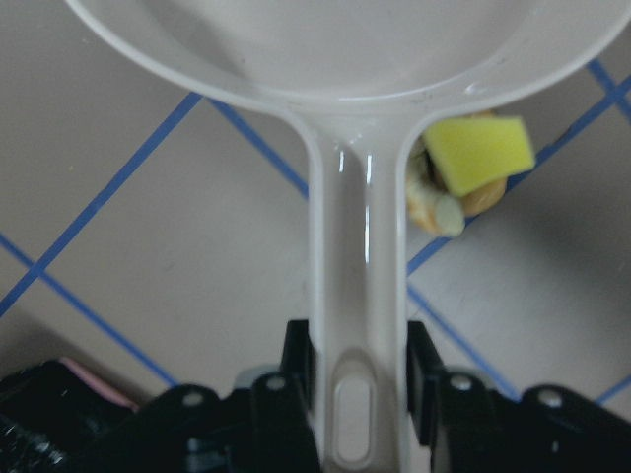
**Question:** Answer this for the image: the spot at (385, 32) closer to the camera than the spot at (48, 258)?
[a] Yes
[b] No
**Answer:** [a] Yes

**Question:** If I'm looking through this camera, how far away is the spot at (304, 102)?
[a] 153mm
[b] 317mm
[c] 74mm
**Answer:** [a] 153mm

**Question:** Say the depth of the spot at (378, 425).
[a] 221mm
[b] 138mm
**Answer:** [b] 138mm

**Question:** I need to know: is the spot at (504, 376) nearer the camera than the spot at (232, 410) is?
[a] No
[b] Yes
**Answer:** [a] No

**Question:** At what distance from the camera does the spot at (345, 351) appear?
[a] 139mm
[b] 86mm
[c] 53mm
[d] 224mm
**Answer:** [a] 139mm

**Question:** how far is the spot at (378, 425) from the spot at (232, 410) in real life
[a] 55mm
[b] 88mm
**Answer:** [a] 55mm

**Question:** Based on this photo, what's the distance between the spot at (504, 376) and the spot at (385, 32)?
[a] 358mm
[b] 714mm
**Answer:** [a] 358mm

